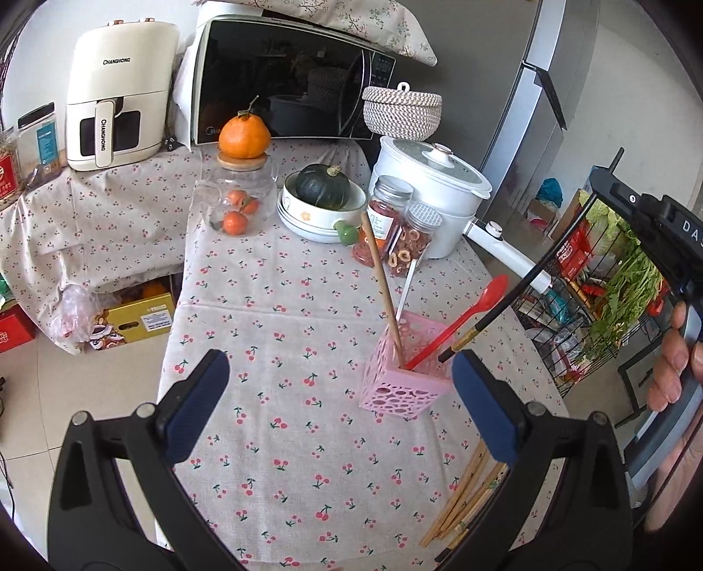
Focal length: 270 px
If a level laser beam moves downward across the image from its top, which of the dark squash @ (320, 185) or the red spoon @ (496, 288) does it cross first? the dark squash
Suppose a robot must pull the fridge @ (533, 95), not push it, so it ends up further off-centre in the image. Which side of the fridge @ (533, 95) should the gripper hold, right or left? right
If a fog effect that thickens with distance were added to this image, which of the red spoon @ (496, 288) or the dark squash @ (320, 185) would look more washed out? the dark squash
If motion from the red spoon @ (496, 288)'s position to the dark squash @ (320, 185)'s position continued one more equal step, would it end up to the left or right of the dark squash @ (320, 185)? left
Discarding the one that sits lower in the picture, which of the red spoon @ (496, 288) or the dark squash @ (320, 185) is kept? the dark squash
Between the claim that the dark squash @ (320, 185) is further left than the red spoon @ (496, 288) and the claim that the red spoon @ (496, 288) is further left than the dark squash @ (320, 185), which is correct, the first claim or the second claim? the first claim
